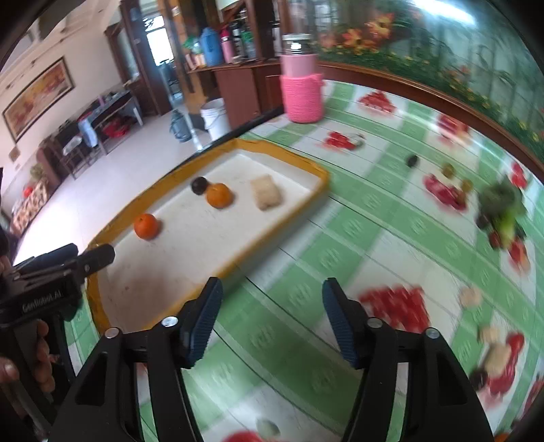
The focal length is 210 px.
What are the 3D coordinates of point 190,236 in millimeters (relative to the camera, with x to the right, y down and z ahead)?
(-96, 12, 241)

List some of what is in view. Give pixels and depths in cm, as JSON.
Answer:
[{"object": "pink knit-covered jar", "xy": [303, 90], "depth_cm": 31.4}, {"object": "dark round fruit", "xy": [199, 185], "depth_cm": 27.4}, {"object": "beige block", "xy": [267, 191], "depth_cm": 22.9}]

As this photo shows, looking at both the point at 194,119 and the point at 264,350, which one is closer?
the point at 264,350

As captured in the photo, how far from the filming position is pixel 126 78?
2686mm

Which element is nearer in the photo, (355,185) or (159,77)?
(355,185)

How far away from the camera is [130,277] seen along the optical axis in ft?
0.701

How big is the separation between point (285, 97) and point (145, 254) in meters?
0.361

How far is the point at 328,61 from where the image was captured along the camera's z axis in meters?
0.897

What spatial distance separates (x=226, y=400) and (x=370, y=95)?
575 mm

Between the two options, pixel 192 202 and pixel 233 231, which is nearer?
pixel 233 231

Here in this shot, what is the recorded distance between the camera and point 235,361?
0.153 metres

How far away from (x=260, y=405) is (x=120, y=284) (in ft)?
0.700

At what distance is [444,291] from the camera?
155 millimetres

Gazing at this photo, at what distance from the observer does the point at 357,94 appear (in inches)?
15.36

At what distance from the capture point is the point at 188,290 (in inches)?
7.78

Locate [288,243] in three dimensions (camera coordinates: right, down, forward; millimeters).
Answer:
(19, 17, 218)

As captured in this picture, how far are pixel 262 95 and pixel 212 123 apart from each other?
651mm

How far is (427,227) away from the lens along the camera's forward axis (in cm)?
20.3
